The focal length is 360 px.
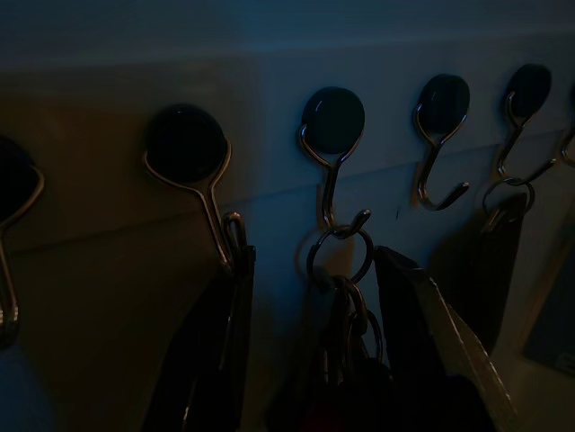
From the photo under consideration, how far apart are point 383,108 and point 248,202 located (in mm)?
50

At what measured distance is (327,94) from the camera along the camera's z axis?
0.10 metres

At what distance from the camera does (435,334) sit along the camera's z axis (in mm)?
73

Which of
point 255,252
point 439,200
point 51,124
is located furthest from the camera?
point 439,200

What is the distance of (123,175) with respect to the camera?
81 millimetres

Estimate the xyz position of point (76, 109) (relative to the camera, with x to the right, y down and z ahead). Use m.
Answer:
(-0.044, -0.022, 0.073)

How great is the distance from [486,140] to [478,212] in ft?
0.11

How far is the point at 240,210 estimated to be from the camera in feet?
0.33

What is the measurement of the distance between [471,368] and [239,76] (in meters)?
0.08

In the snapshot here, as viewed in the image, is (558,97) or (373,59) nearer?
(373,59)

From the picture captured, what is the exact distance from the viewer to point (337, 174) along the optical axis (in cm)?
11.0

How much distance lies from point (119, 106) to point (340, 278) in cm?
8.2

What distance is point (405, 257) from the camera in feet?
0.35

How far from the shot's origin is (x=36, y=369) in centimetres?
8.8

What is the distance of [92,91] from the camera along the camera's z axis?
2.88 inches

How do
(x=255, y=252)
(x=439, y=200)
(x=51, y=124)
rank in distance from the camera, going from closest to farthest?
(x=51, y=124) → (x=255, y=252) → (x=439, y=200)

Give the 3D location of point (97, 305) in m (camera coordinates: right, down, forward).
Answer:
(-0.048, 0.022, 0.089)

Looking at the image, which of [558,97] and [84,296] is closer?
[84,296]

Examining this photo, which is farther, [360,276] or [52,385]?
[360,276]

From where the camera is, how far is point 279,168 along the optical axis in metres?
0.10

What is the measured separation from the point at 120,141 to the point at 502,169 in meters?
0.15

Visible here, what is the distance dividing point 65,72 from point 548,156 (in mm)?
193

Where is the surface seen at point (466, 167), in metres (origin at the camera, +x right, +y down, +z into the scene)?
(0.070, -0.019, 0.141)
